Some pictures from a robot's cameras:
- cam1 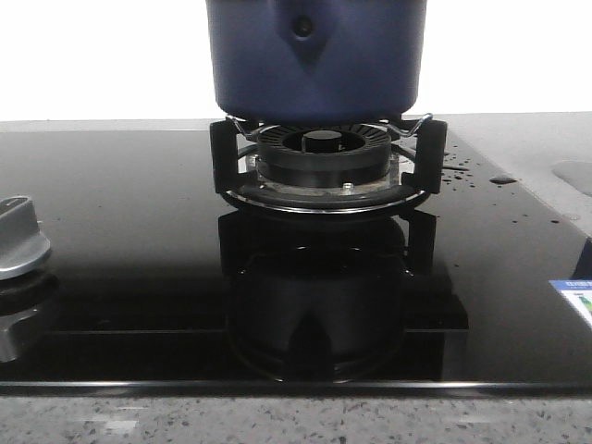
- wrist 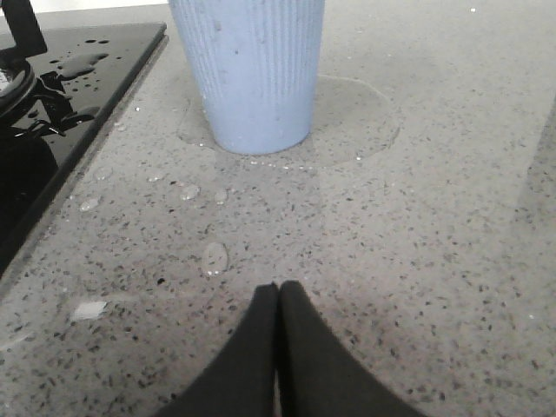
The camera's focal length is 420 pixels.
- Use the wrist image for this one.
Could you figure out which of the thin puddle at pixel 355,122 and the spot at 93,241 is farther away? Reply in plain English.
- The thin puddle at pixel 355,122 sits farther back.
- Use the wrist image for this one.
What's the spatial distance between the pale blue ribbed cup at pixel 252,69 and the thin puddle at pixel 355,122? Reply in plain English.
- Looks like 3.3 inches.
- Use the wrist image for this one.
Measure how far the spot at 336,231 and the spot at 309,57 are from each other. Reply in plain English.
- ~3.3 inches
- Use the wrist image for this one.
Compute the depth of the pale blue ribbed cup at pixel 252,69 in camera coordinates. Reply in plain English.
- Its depth is about 7.4 inches.
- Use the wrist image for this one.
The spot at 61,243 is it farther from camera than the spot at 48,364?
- Yes.
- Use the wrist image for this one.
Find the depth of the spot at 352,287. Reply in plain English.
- 6.0 inches or so.
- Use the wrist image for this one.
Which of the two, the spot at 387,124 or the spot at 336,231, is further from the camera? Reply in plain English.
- The spot at 387,124, it's more distant.
